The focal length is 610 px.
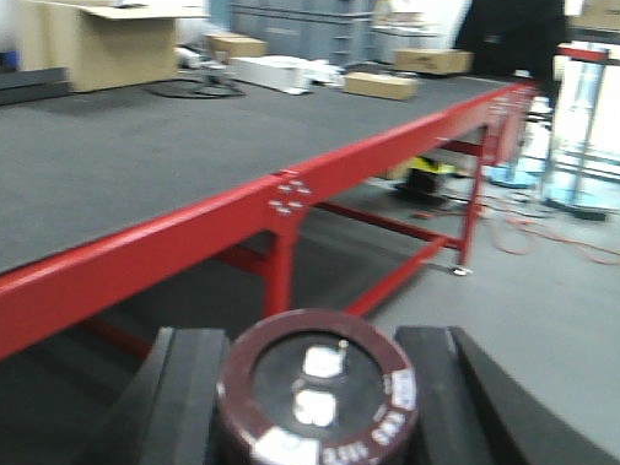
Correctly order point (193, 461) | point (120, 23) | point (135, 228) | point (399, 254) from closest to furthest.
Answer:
1. point (193, 461)
2. point (135, 228)
3. point (120, 23)
4. point (399, 254)

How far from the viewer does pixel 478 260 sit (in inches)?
110.16

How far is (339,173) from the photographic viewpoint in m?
1.209

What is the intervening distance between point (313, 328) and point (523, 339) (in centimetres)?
226.9

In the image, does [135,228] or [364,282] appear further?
[364,282]

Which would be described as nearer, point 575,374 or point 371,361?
point 371,361

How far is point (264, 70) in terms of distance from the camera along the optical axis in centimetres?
232.1

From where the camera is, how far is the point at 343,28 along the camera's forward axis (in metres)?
2.708

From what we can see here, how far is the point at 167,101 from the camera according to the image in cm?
196.5

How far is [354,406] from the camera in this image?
0.094 metres

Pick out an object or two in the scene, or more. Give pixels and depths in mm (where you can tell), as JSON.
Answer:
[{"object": "cylindrical capacitor", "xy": [317, 405], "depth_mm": 94}, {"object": "orange cable", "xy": [555, 241]}]

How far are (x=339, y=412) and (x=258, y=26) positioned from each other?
9.545 feet

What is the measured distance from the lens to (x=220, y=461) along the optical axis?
0.092 metres

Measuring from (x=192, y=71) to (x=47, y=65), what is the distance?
2.266 feet

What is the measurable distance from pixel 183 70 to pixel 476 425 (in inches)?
100.41

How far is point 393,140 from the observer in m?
1.659

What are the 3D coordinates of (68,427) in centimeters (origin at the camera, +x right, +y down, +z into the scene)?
(-65.8, 53.1, 169.7)

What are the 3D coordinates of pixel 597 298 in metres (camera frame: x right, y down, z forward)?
(1.168, 0.268, 2.513)
